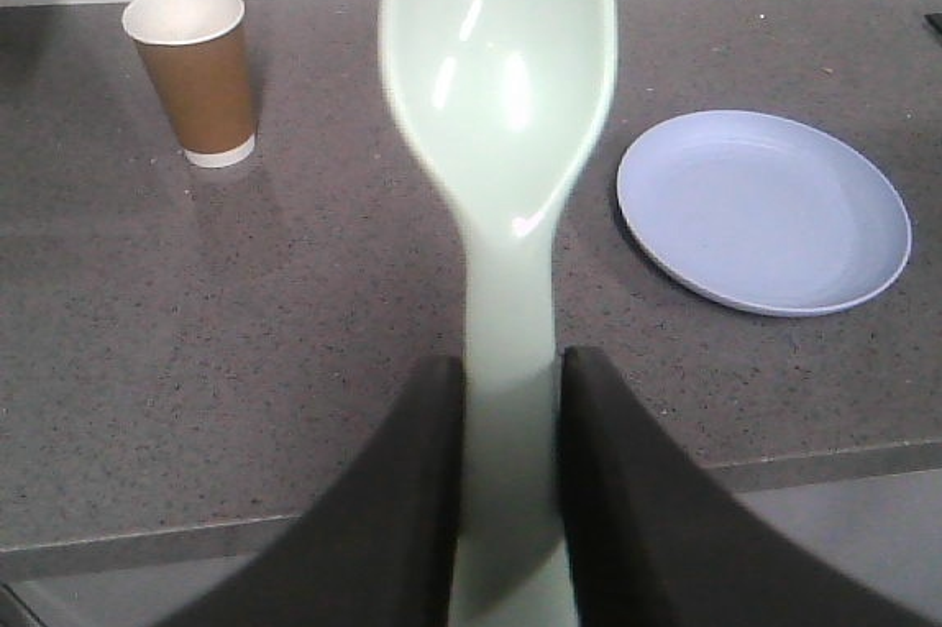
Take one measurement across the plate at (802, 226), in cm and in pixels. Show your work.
Actual span ≈ 21.8 cm
Opposite edges: (619, 166), (906, 261)
Span in the image = √((906 − 619)² + (261 − 166)²) = 302 px
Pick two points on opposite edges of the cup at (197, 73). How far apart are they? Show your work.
Actual span ≈ 7.4 cm
Opposite edges: (157, 93), (245, 51)
Span in the image = √((245 − 157)² + (93 − 51)²) = 98 px
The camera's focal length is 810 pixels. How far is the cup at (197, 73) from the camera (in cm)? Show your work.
Distance = focal length × actual span / span in the image = 810 × 7.4 / 98 = 61.2 cm
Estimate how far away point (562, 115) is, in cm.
14.1
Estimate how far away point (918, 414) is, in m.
0.534
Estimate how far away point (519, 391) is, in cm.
8.8
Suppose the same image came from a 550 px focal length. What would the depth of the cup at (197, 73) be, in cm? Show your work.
Distance = focal length × actual span / span in the image = 550 × 7.4 / 98 = 41.5 cm
